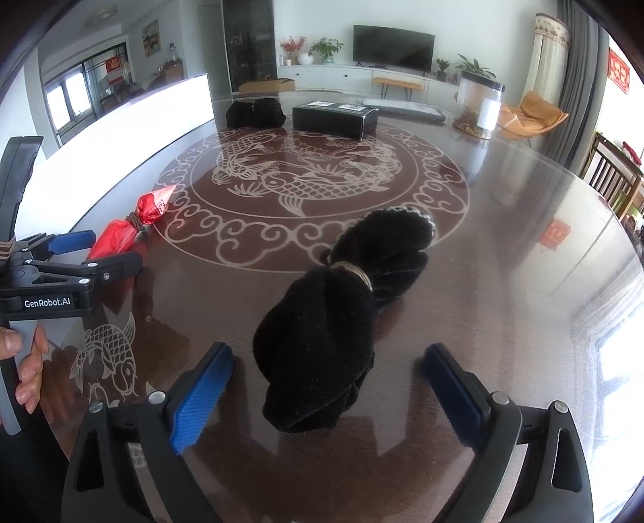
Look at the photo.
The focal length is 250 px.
**Question:** Looking at the picture, what's the actual width of the black velvet pouch at (314, 342)?
**Answer:** Roughly 3.2 cm.

**Question:** From where the camera stands, is the box at (347, 120) or the black velvet pouch at (314, 342) closer?
**Answer:** The black velvet pouch is nearer the lens.

